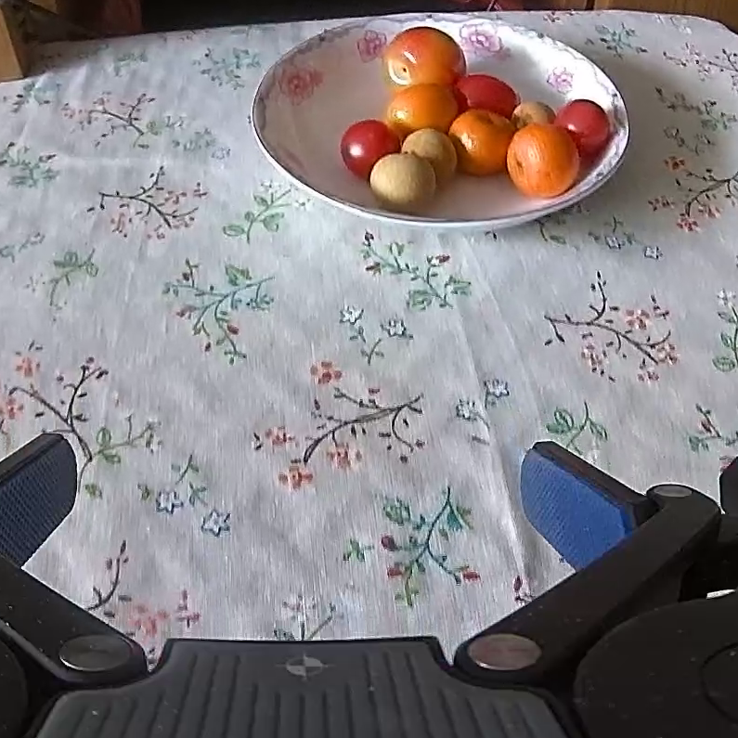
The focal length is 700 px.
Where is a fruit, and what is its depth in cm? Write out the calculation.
Location: (478, 125)
Opposite edges: (450, 137), (507, 149)
Span in the image = sqrt((507 - 450)**2 + (149 - 137)**2) = 58 px
Actual span ~ 2.6 cm
Distance from the camera = focal length * actual span / span in the image = 700 * 2.6 / 58 = 31.4 cm
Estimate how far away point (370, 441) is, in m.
0.236
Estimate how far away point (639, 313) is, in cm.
25.9
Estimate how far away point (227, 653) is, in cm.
6.1
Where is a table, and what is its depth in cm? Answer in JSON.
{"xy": [213, 330], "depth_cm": 27.3}
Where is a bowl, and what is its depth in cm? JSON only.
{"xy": [288, 144], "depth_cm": 31.8}
